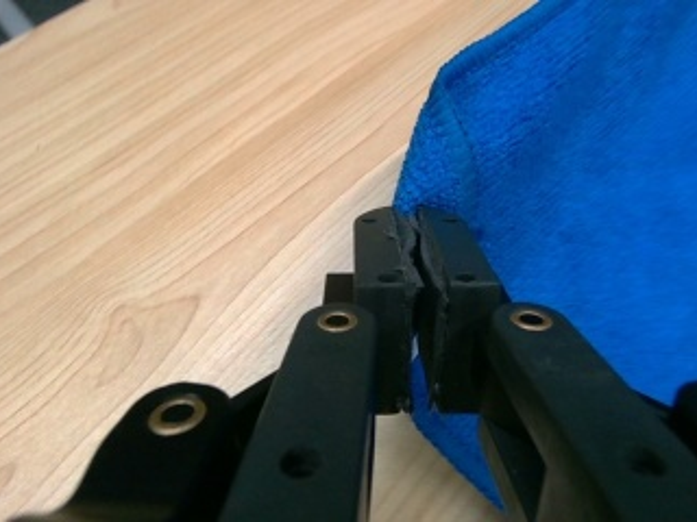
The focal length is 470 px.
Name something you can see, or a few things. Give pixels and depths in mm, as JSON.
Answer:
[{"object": "cloth", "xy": [617, 183], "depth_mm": 158}]

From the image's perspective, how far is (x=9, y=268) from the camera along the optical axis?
167mm

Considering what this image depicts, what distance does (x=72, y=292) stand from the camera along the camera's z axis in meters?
0.159

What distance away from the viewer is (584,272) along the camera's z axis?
0.452ft

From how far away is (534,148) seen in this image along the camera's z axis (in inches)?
5.81

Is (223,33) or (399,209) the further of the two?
(223,33)

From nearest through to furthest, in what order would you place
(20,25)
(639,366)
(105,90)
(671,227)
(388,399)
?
(388,399) → (639,366) → (671,227) → (105,90) → (20,25)

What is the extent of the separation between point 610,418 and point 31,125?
0.233 meters

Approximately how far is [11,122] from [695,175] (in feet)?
0.882

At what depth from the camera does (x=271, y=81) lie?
0.202m

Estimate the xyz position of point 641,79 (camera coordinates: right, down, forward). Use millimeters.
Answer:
(111, -69, 172)

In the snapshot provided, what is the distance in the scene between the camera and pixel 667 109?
0.171 metres

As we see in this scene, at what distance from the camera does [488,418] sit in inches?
3.16

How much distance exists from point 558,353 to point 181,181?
152mm

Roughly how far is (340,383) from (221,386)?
0.278 ft

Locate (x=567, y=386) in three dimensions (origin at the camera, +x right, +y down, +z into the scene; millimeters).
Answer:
(29, 17, 61)

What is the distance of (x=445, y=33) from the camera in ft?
0.682

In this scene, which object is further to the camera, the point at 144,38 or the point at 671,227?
the point at 144,38
